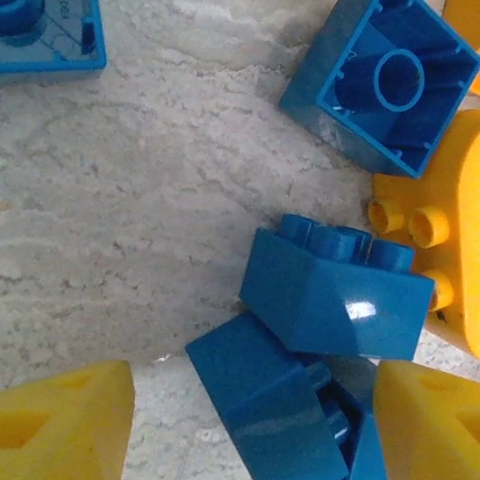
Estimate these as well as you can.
Q: The blue lego at [395, 94] lands on which side, right or left, if the image is flipped top-to-bottom?
1: right
2: left
A: 1: right
Q: Sorting by position in the frame with the lowest in the image listed first, which of the blue lego at [395, 94] or the small blue brick at [332, 292] comes first?
1: the small blue brick
2: the blue lego
A: 1: the small blue brick
Q: Sorting the small blue brick at [332, 292] and the blue lego at [395, 94] by pixel row counted from the top, largest first, which ends up first in the list: the small blue brick at [332, 292] or the blue lego at [395, 94]?
1: the blue lego
2: the small blue brick
A: 2: the small blue brick
